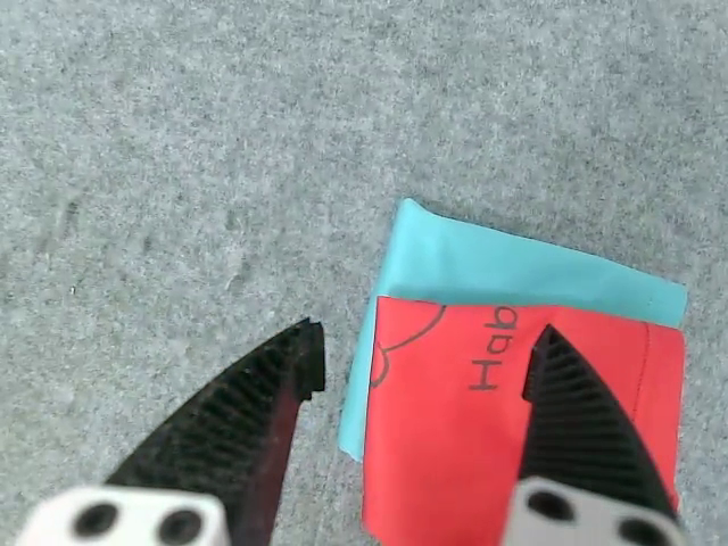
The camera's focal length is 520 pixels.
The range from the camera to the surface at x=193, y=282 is 273 mm.
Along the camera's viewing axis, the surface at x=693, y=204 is 306 mm out.
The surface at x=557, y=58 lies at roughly 288 mm from the camera.
